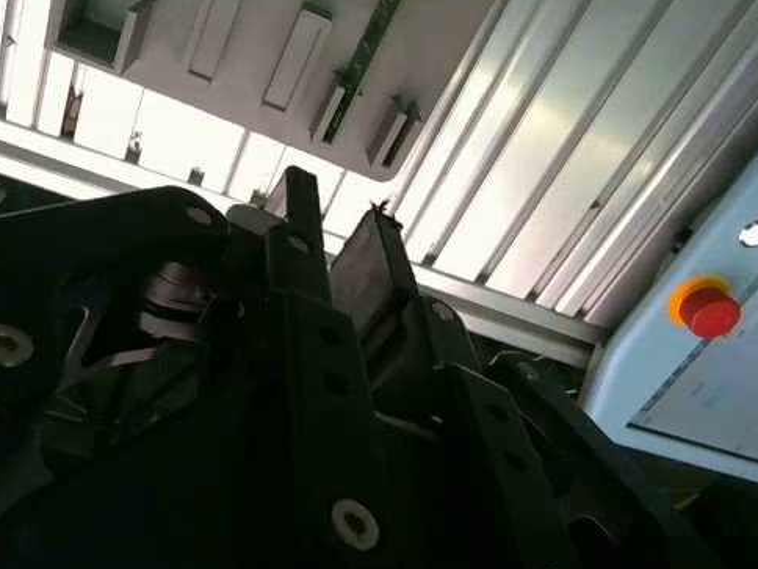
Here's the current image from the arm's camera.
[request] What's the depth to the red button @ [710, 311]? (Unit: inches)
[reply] 13.8 inches.
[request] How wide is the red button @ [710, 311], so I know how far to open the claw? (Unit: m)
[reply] 0.031 meters.
